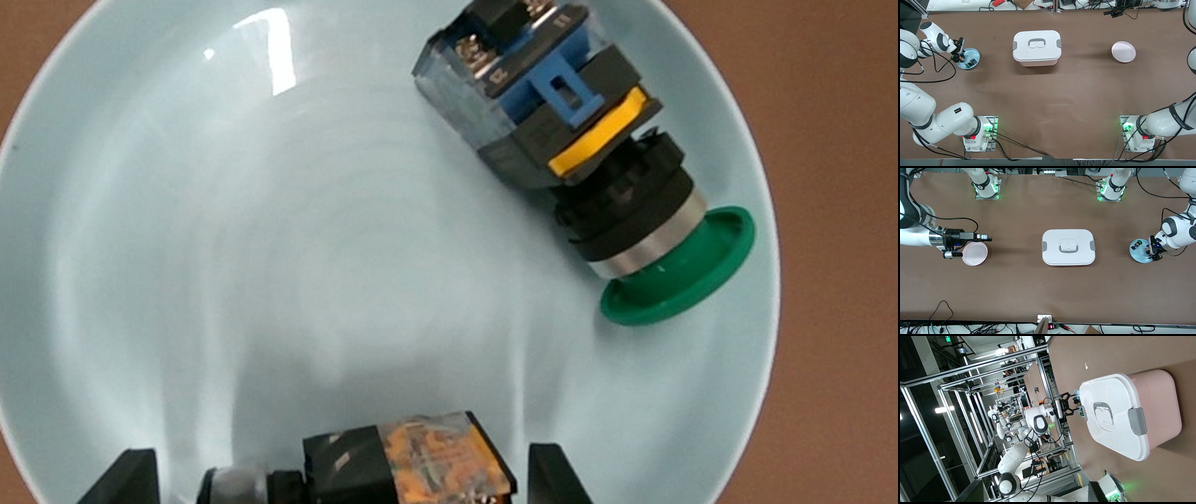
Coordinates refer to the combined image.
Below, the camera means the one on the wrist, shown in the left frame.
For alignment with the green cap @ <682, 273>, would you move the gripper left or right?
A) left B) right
B
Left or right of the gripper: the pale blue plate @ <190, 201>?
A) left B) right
A
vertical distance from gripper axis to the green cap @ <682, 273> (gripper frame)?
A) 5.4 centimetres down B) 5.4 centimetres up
B
